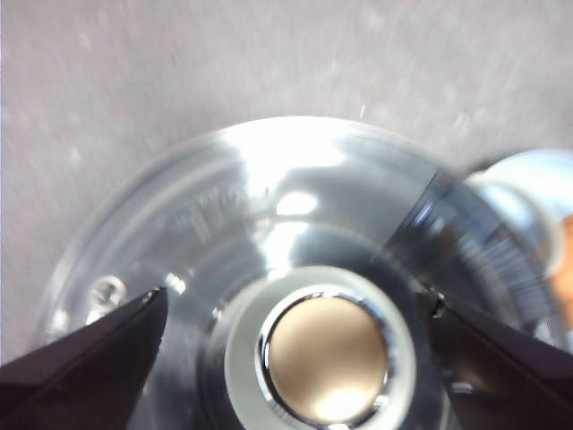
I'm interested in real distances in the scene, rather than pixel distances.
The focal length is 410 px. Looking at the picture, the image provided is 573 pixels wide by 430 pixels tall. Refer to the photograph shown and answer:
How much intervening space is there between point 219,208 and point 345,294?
11.6 centimetres

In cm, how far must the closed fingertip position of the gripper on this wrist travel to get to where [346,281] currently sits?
2.5

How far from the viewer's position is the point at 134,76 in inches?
15.55

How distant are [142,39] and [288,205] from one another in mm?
282

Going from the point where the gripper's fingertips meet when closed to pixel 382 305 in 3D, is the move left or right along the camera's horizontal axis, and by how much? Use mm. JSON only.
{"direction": "right", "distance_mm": 30}

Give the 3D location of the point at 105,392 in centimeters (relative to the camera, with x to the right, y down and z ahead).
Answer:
(-4.4, 4.2, 9.6)

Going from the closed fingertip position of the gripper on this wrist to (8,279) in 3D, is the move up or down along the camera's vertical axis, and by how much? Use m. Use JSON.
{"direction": "down", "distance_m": 0.024}

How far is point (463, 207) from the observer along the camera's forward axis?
0.708 ft

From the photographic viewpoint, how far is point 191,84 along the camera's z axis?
394 millimetres

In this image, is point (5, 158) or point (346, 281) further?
point (5, 158)

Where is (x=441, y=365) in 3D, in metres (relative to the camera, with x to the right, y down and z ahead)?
(0.043, 0.043, 0.118)

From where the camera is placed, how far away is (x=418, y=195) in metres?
0.226

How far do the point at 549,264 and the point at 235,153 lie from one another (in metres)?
0.175

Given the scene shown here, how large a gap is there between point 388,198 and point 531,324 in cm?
9.3

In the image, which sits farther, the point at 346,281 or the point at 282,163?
the point at 282,163

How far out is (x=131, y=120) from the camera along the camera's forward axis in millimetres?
377

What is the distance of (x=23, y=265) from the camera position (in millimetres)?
328

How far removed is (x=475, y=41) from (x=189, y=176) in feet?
1.182

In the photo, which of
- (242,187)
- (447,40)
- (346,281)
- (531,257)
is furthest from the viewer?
(447,40)

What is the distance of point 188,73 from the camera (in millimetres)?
399

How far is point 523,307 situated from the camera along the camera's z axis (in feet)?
0.641

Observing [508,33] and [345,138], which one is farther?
[508,33]

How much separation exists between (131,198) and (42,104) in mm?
256

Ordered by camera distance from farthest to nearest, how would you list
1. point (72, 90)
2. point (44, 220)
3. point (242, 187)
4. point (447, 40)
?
point (447, 40)
point (72, 90)
point (44, 220)
point (242, 187)

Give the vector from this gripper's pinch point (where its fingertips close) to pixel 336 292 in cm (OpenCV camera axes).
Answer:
(1.4, -0.1, 0.3)

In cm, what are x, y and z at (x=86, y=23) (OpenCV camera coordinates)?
(-21.1, -19.6, 41.6)

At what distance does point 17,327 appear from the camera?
31.1 centimetres
